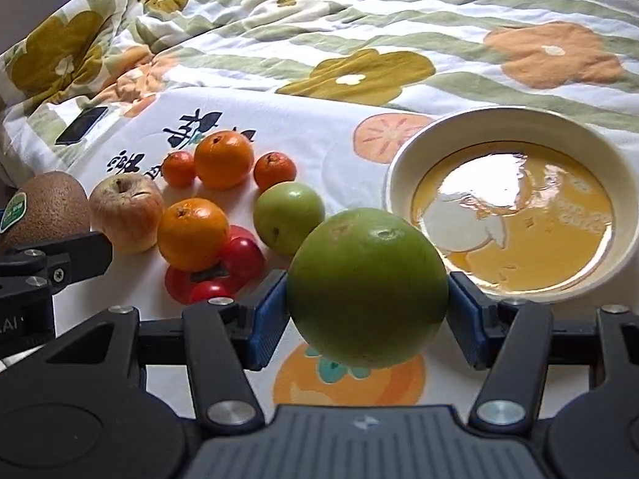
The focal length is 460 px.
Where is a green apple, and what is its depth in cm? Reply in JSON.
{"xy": [288, 213], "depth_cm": 32.9}
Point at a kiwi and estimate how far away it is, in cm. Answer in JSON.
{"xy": [48, 208], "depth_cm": 15.2}
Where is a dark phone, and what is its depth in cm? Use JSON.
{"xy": [79, 127], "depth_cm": 91.4}
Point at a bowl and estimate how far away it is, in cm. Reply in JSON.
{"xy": [462, 130], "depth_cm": 39.9}
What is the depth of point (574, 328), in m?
0.088
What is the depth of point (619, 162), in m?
0.329
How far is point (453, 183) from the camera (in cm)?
37.7
